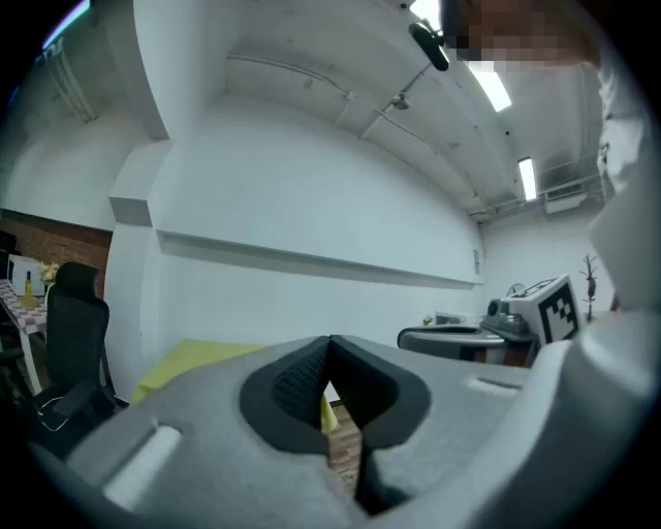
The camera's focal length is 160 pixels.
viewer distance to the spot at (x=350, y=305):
148 centimetres.
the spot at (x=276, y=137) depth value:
120 centimetres.
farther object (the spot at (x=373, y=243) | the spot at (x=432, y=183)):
The spot at (x=432, y=183).
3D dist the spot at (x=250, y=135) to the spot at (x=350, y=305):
186 centimetres.
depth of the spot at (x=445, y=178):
209 centimetres.
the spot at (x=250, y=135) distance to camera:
110 centimetres.
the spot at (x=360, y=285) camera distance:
155 centimetres.
